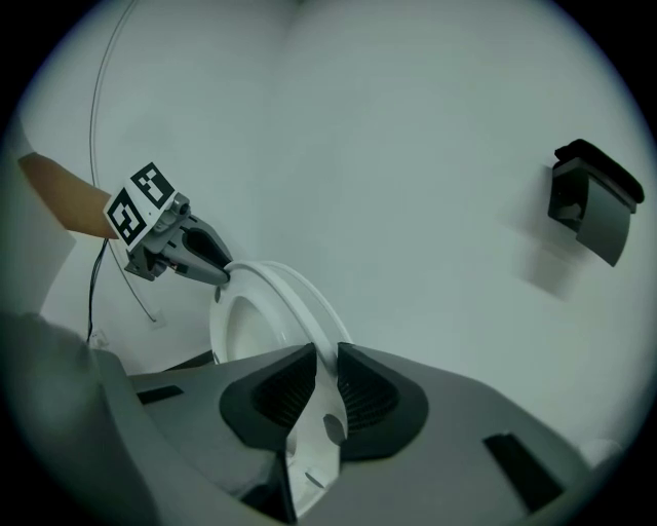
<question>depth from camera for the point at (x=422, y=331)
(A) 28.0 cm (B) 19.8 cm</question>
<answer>(A) 28.0 cm</answer>
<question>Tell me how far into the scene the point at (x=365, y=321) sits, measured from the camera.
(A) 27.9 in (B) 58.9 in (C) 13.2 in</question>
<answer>(C) 13.2 in</answer>
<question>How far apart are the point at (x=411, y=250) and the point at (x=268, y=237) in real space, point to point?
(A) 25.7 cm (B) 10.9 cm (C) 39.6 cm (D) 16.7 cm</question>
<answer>(C) 39.6 cm</answer>
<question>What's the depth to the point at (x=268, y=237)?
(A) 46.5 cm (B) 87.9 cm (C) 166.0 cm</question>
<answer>(A) 46.5 cm</answer>
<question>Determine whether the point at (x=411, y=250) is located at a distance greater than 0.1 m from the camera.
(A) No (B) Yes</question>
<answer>(B) Yes</answer>
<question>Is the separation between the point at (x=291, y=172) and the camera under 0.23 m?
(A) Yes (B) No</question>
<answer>(B) No</answer>
